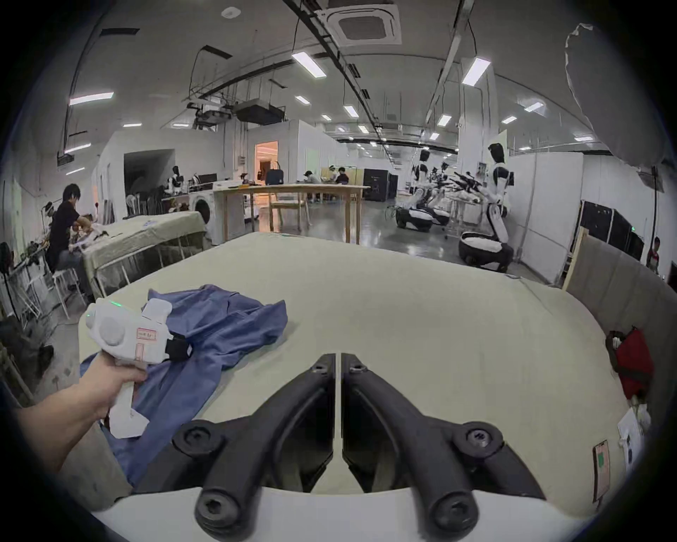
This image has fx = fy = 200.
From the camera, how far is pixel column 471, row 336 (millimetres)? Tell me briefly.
Pixel column 471, row 336 appears at a camera distance of 422 mm.
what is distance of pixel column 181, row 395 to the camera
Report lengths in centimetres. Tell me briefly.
Pixel column 181, row 395 appears at a camera distance of 23.8 cm.
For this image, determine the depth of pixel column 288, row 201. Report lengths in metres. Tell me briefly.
Pixel column 288, row 201 appears at a camera distance of 3.065 m.
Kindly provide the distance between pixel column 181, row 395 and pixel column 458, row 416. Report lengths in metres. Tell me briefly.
As the crow flies, pixel column 181, row 395 to pixel column 458, row 416 is 0.483 m.
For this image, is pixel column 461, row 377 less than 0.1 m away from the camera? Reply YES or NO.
NO
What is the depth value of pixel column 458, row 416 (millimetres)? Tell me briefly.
Pixel column 458, row 416 appears at a camera distance of 238 mm.
